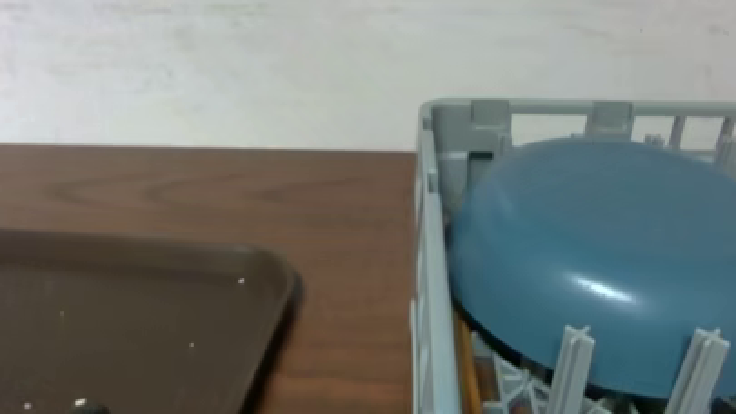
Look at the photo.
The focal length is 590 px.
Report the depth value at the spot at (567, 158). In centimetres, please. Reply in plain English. The spot at (567, 158) lies at roughly 35.0 cm from the camera.
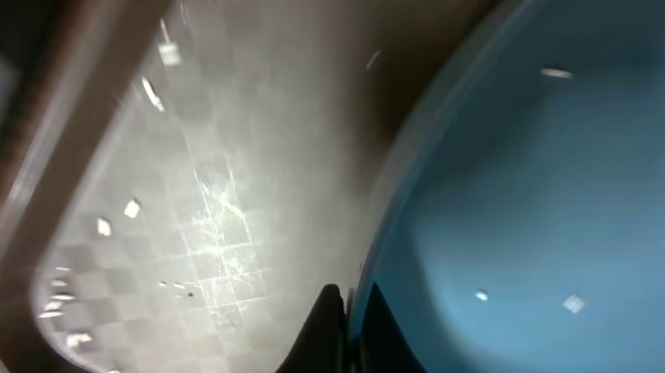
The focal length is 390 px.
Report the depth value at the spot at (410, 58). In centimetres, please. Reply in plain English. The spot at (410, 58) lies at roughly 13.8 cm from the camera.
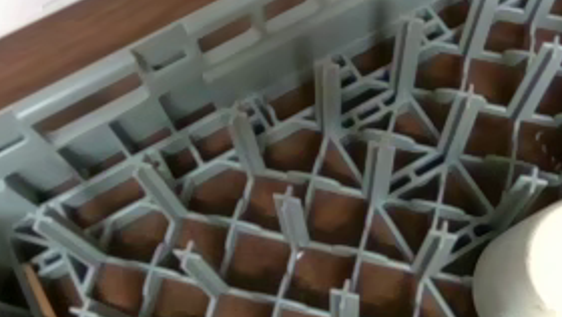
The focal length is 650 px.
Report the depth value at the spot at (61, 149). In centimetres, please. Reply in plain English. The spot at (61, 149) lies at roughly 37.6 cm from the camera.
